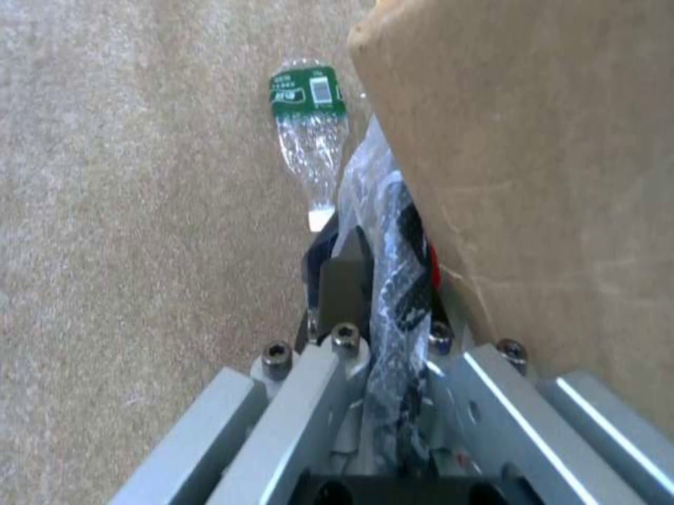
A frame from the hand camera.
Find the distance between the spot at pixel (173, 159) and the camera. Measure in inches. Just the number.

15.1

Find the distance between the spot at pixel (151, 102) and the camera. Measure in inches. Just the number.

15.3

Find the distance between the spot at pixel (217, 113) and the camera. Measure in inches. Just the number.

15.9

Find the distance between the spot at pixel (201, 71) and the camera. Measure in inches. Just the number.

16.1

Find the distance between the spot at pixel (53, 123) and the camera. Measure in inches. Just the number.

14.2

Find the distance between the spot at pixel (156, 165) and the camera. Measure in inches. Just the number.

14.9

